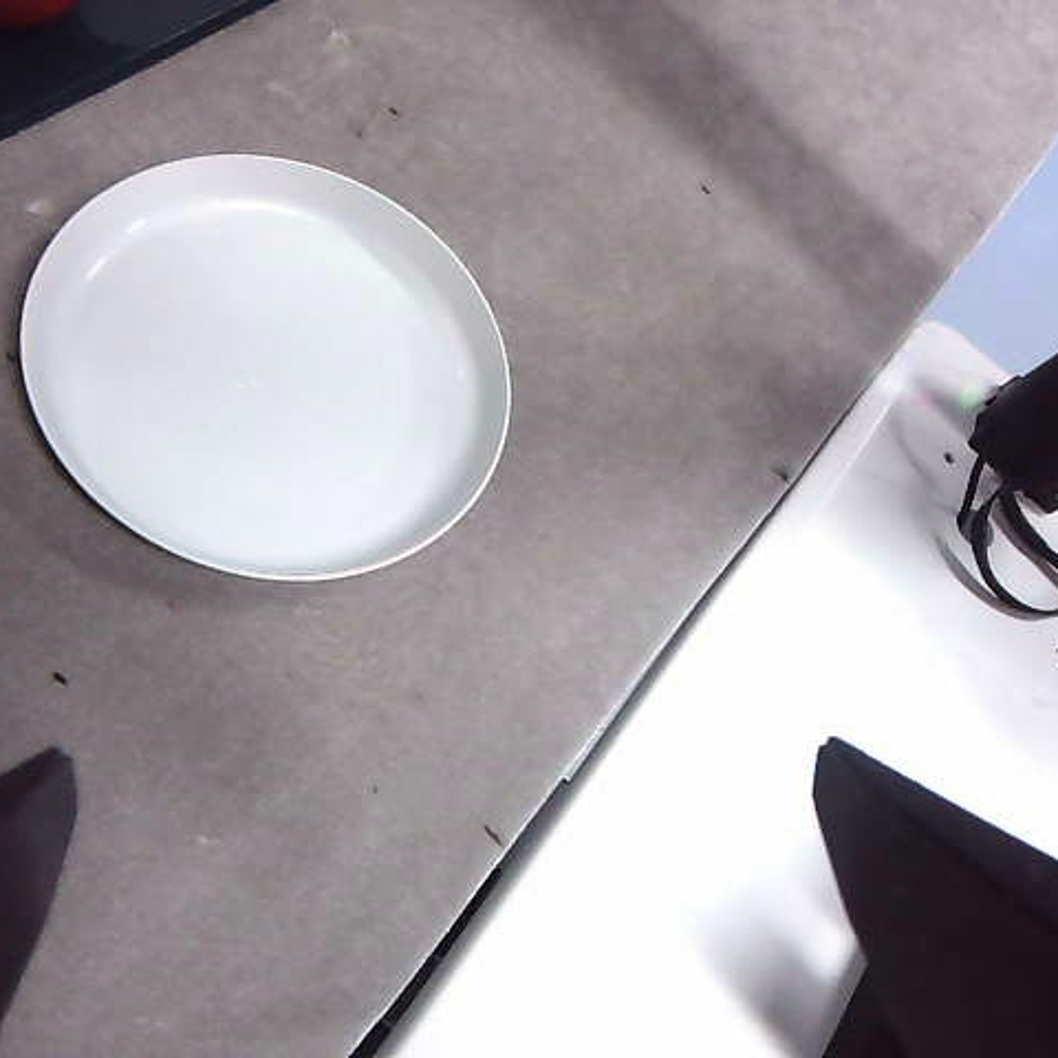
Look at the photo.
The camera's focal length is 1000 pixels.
1. Suppose someone pokes the plate located at column 267, row 364 so it slides right in the picture; does it go toward the centre or away from the centre of the frame?
Toward the centre
2. If the plate located at column 267, row 364 gets towed away from the middle of the image, which side goes last, left or right?
Right
